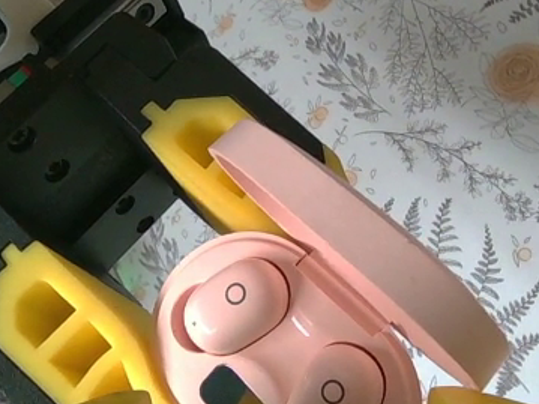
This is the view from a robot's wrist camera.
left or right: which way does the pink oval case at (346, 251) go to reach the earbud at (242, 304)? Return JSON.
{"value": "left"}
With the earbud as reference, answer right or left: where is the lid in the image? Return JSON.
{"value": "right"}
